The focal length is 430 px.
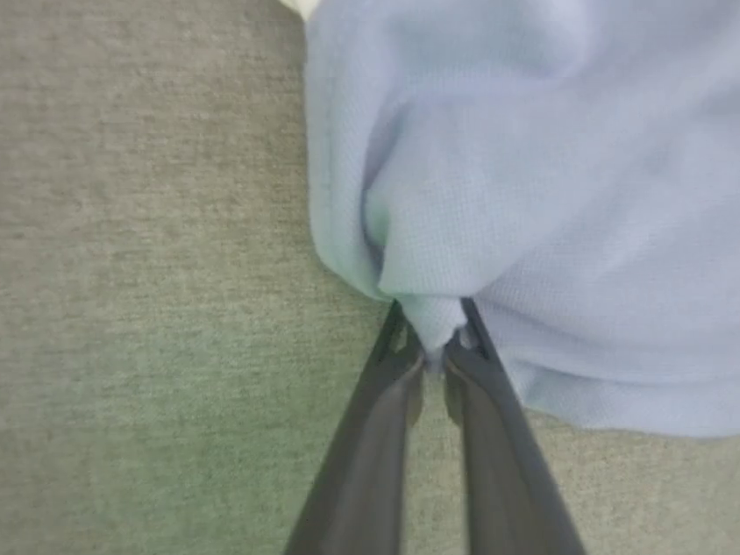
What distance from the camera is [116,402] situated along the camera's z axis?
0.10 meters

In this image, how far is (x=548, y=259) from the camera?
9.4cm

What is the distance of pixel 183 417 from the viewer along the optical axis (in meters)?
0.10

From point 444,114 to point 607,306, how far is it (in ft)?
0.19

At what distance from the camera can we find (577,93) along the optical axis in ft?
0.30

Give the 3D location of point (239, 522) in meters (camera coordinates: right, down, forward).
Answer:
(-0.032, 0.061, 0.110)

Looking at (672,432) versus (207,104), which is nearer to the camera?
(207,104)

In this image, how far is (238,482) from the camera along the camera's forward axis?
0.11 meters

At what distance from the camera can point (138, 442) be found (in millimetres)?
102

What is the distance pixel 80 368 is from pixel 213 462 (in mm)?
36

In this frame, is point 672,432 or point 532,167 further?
point 672,432

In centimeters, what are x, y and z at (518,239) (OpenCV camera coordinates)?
(3.2, -0.8, 8.7)

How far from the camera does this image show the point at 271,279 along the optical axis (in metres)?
0.10

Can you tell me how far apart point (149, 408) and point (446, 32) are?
0.11 metres

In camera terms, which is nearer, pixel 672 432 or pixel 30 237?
pixel 30 237

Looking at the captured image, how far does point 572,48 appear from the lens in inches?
3.56

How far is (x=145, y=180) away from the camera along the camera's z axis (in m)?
0.09

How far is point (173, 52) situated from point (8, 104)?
34 millimetres

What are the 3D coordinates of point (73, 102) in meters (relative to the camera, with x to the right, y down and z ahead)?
(-0.060, -0.036, 0.091)

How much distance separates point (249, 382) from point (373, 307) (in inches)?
1.31

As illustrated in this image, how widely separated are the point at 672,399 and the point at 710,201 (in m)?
0.06
